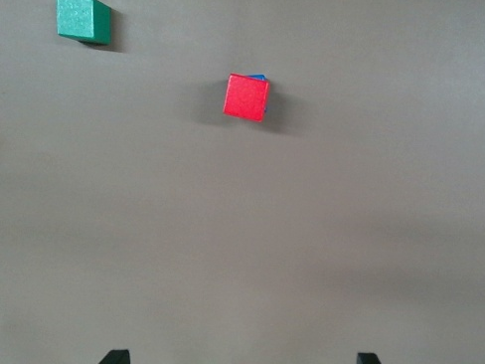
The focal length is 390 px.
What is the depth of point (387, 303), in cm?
66.1
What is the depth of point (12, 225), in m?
0.631
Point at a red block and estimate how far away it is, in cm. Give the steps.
Pixel: (246, 93)
Edge pixels: (226, 93), (266, 102)
Size in the image = sqrt((266 - 226)^2 + (102 - 93)^2) = 41 px
Actual size ≈ 5.1 cm
Depth = focal length * actual size / size in the image = 390 * 5.1 / 41 = 48.5 cm
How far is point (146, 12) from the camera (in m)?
0.538
